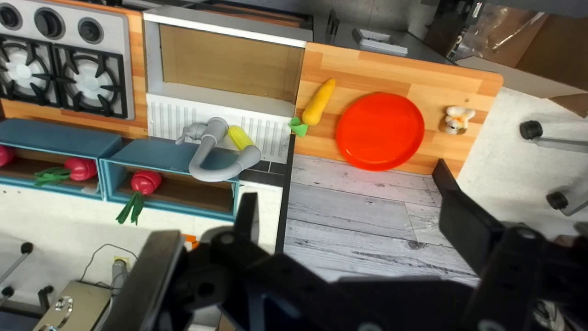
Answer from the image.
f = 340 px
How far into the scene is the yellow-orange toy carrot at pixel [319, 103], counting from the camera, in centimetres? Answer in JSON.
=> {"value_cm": 66.4}
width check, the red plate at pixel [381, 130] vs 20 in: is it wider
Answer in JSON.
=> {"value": false}
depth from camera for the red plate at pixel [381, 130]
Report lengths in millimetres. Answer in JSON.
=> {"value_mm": 717}
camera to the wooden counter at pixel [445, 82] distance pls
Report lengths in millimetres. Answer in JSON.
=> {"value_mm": 665}
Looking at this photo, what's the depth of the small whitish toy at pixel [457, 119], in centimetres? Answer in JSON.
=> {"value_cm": 68.9}
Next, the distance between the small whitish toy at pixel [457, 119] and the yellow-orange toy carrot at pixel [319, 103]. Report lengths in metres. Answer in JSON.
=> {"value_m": 0.287}
